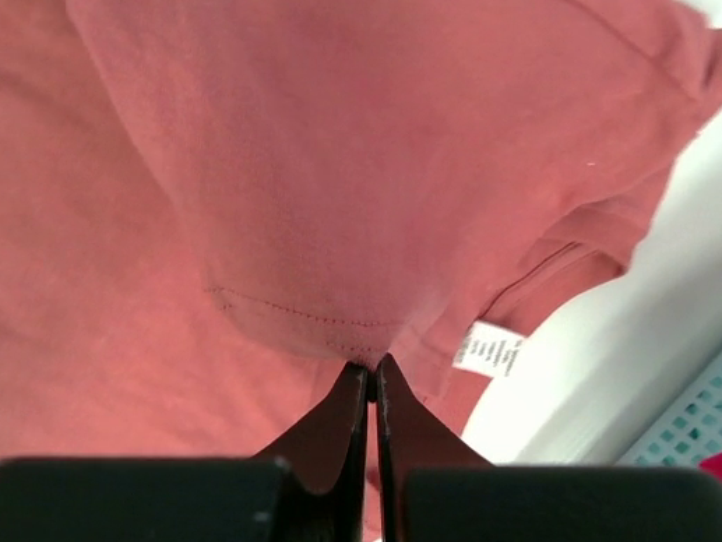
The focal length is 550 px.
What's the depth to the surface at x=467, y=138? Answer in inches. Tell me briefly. Around 8.3 in.
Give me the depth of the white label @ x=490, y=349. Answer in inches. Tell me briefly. Depth: 10.3 in.
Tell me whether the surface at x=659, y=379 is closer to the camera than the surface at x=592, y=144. no
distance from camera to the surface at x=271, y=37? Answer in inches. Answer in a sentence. It's about 7.4 in away.
